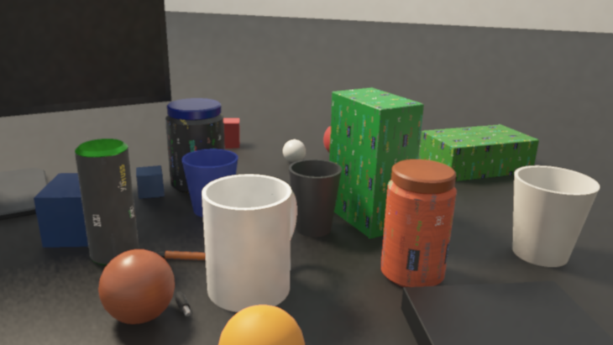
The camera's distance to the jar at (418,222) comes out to 494 millimeters.
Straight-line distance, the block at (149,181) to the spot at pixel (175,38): 2080 millimeters.
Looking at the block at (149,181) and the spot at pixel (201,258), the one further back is the block at (149,181).
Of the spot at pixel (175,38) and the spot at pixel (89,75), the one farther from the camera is the spot at pixel (175,38).
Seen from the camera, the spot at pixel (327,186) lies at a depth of 598 millimeters.
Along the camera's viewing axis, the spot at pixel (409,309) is 468 millimeters out.
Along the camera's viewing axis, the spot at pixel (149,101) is 772 millimeters out.
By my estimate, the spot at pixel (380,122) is 574 millimeters from the camera.
